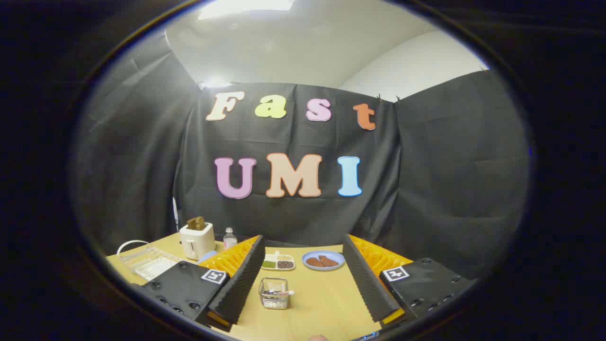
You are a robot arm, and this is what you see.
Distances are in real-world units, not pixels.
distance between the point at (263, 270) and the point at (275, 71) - 96.3 inches
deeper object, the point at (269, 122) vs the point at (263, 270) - the point at (269, 122)
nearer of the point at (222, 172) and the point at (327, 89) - the point at (222, 172)
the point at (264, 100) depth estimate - 42.7 inches
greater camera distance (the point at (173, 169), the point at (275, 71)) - the point at (275, 71)
